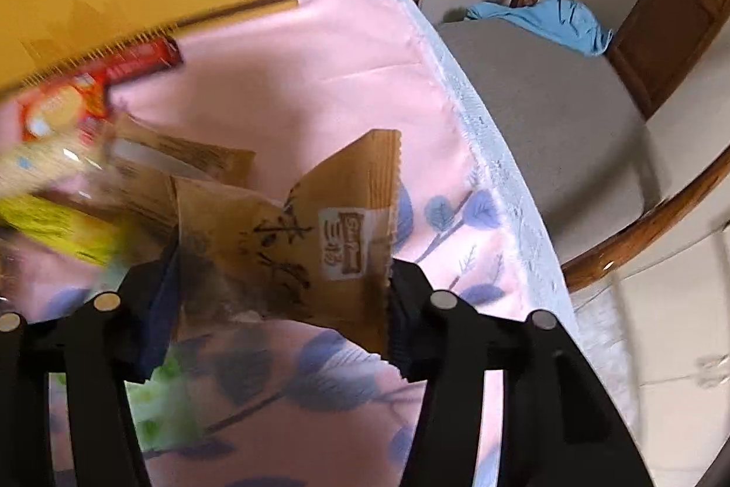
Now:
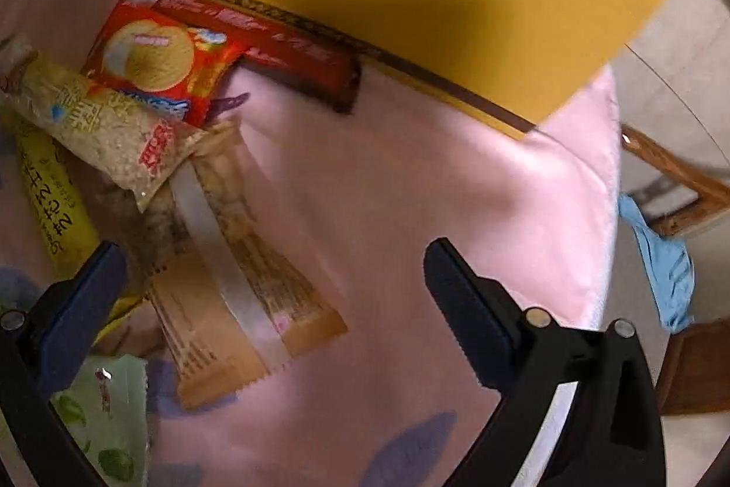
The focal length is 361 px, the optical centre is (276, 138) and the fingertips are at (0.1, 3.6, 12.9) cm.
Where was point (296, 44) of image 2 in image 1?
[131, 52]
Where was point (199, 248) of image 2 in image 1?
[146, 165]
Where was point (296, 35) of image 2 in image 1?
[128, 48]
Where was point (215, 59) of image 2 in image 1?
[93, 90]
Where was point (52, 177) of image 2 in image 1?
[43, 206]
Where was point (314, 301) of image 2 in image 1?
[226, 152]
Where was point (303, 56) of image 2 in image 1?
[139, 56]
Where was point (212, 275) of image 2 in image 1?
[162, 171]
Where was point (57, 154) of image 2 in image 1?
[36, 196]
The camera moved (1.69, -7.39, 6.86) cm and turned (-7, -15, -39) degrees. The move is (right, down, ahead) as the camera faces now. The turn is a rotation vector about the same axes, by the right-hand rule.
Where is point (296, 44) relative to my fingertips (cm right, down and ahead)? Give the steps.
Same point in image 1: (131, 52)
Lens distortion: too large to triangulate
Estimated depth ≈ 16.7 cm
Right of the camera ≈ 1.0 cm
Down from the camera ≈ -4.5 cm
From the fingertips = (right, down, depth) - fingertips = (1.0, -4.5, 16.7) - (0.1, 3.6, 12.9) = (0.9, -8.1, 3.8) cm
Would closing now pinch that exact spot? no
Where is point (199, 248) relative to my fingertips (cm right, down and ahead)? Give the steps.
Same point in image 1: (146, 165)
Lens distortion: small
Corrected for the turn = (146, 165) rotated by (7, 15, 39) degrees = (264, 70)
Parallax in y = 70 - 248 = -178 px
Pixels from centre = 70 - 138 = -68 px
Depth = (focal length · move down - pixels from centre · move ahead) / parallax = (361 · (-7.39) - (-68) · 6.86) / (-178) = (-2667.79 - (-466.48)) / (-178) = -2201.31 / (-178) = 12.4 cm
Right of the camera ≈ -2.8 cm
Down from the camera ≈ 4.0 cm
From the fingertips = (right, down, depth) - fingertips = (-2.8, 4.0, 12.4) - (0.1, 3.6, 12.9) = (-2.9, 0.4, -0.5) cm
Would closing now pinch that exact spot? maybe
